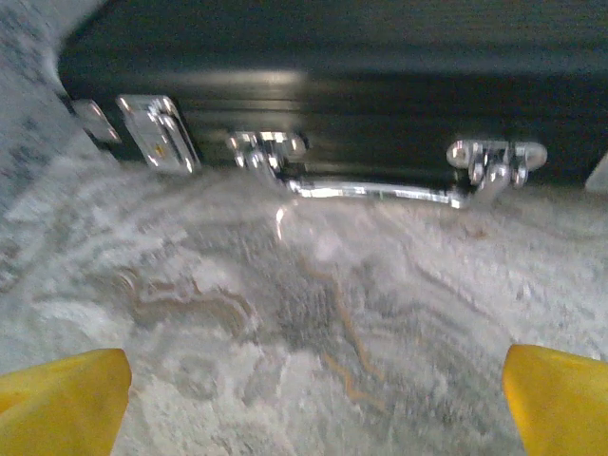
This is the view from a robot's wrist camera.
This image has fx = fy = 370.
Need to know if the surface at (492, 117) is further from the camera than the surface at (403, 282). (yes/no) no
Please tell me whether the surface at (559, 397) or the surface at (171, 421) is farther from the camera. the surface at (171, 421)
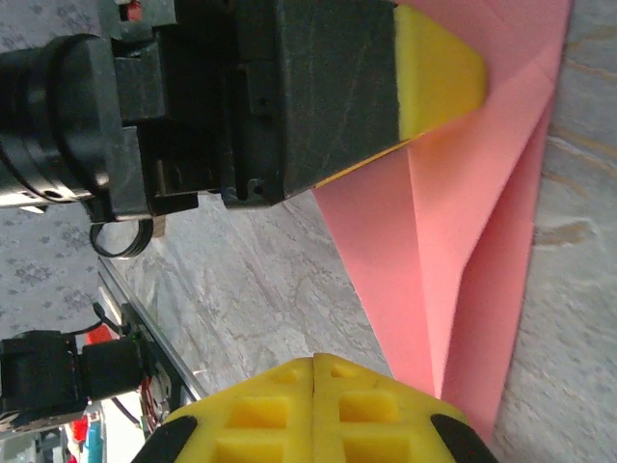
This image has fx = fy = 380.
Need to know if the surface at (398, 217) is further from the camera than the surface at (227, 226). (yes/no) no
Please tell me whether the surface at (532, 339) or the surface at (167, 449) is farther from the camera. the surface at (532, 339)
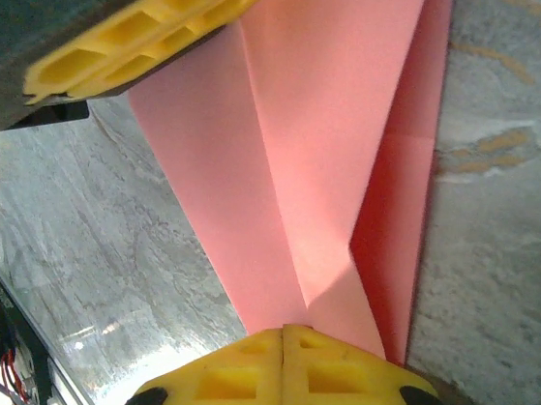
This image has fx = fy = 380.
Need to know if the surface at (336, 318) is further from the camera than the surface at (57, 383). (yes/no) no
